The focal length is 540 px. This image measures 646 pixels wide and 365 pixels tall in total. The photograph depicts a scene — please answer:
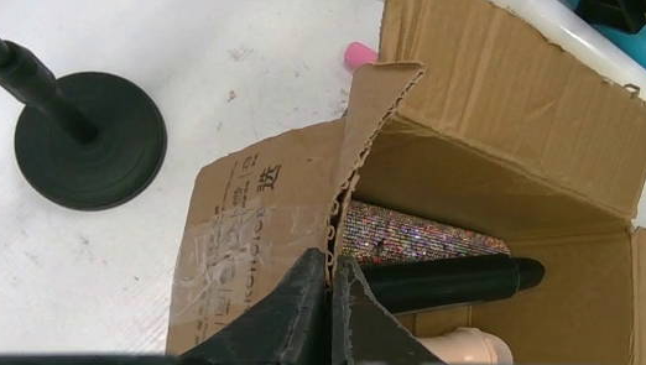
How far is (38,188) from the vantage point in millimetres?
407

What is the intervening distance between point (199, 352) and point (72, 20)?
444 millimetres

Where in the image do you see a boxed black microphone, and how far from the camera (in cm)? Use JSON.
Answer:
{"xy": [459, 281], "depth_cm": 33.3}

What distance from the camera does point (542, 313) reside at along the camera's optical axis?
0.355 metres

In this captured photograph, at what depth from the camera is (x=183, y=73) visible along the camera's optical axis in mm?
451

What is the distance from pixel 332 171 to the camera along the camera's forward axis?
154 millimetres

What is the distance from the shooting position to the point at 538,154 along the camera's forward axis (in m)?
0.265

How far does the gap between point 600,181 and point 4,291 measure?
412mm

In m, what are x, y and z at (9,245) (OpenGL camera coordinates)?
(-0.233, -0.047, -0.406)

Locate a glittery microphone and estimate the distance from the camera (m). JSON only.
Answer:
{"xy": [422, 238], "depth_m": 0.341}

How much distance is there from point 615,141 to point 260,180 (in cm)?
21.9

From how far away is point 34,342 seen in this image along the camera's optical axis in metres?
0.393

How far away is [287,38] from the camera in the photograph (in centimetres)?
46.7

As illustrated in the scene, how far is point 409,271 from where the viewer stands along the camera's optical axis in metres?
0.319

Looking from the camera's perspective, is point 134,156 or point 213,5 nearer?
point 134,156

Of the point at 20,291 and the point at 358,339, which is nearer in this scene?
the point at 358,339

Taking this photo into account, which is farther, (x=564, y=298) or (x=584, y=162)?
(x=564, y=298)

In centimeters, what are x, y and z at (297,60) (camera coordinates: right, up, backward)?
(-2.1, 10.4, -46.3)

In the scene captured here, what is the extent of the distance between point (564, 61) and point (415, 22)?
9.5 centimetres

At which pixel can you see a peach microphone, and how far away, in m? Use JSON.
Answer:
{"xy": [464, 347], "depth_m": 0.358}
